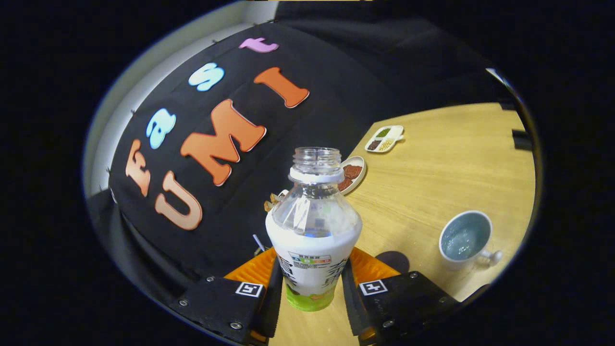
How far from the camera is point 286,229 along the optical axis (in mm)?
80

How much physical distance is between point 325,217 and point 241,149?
2.158ft

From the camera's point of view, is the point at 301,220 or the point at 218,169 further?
the point at 218,169

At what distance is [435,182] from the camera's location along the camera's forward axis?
29.7 centimetres

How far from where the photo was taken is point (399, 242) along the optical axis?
270 mm

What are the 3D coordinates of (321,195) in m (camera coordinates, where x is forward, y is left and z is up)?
(0.086, -0.006, -0.010)

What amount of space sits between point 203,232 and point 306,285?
2.545ft

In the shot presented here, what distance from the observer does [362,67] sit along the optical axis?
776mm

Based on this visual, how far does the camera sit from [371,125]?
83.6cm

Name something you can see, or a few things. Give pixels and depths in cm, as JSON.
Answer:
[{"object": "wooden table", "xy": [432, 158], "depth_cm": 34.4}]

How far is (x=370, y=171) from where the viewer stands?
1.762ft

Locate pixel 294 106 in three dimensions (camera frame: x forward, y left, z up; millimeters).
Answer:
(690, 81, 408)

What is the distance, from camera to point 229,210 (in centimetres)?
64.7

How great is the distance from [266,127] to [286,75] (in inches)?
14.69

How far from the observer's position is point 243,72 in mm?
590

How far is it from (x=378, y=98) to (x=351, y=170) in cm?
66.2

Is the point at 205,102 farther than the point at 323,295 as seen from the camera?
Yes

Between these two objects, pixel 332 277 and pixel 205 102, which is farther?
pixel 205 102
